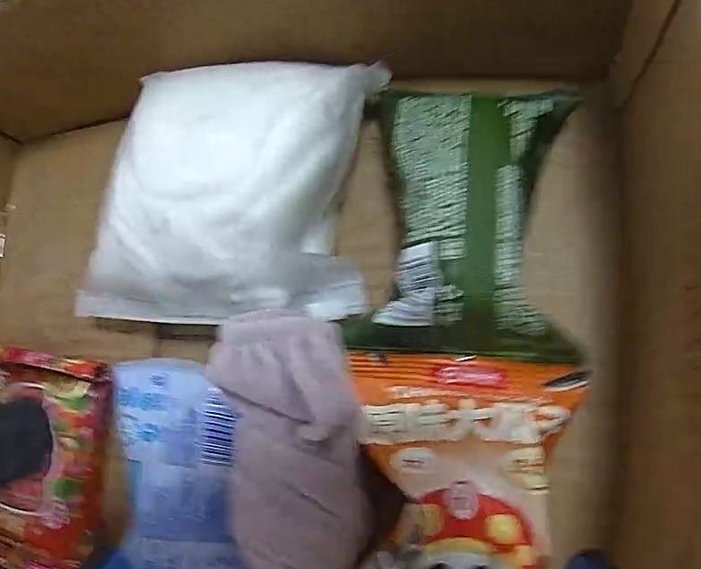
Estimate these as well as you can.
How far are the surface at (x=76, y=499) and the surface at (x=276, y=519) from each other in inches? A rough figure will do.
Approx. 4 inches.
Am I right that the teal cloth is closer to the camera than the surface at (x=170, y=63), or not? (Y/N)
No teal cloth in view.
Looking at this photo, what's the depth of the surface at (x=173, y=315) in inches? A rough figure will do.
Approx. 8 inches.
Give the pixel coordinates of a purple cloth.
(x=297, y=473)
